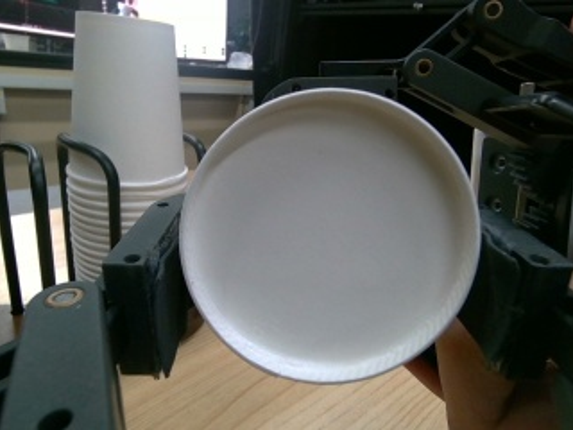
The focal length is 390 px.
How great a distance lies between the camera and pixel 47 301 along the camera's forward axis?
67 millimetres

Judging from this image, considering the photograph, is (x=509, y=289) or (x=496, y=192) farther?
(x=496, y=192)

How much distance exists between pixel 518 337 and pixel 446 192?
0.098ft

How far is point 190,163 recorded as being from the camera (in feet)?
6.040

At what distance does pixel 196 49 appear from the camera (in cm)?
199.6

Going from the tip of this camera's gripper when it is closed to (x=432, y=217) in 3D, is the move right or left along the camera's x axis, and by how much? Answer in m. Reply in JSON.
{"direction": "right", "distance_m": 0.023}

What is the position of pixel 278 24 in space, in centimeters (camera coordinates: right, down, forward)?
(-3.2, -71.4, 145.1)

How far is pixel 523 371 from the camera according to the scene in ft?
0.241

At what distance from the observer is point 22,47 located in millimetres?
1238

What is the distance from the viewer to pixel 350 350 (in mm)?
76

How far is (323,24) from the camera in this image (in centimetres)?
135.0

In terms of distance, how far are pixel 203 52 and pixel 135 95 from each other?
200.8cm

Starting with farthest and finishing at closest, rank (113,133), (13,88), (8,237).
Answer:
1. (13,88)
2. (8,237)
3. (113,133)

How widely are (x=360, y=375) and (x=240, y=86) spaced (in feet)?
6.141

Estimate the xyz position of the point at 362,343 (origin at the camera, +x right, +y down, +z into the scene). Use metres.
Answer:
(0.015, 0.025, 0.077)

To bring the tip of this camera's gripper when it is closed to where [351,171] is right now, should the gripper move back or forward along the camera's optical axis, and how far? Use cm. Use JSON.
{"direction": "back", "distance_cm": 3.3}

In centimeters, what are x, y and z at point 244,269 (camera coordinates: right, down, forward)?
(-0.9, 1.1, 8.0)

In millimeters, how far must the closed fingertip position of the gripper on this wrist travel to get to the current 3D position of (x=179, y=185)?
154

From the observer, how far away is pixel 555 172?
113 millimetres

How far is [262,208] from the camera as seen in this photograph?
81 millimetres

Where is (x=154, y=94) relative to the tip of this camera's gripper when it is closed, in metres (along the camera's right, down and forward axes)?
(-0.082, -0.077, 0.106)

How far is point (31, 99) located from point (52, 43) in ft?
1.458

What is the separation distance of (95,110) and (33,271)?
18.8 cm

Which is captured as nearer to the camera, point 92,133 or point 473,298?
point 473,298

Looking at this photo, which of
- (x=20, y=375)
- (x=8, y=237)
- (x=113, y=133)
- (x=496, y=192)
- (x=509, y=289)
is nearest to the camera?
(x=20, y=375)

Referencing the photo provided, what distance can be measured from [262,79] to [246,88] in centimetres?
28.3

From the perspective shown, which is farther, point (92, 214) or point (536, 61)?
point (92, 214)
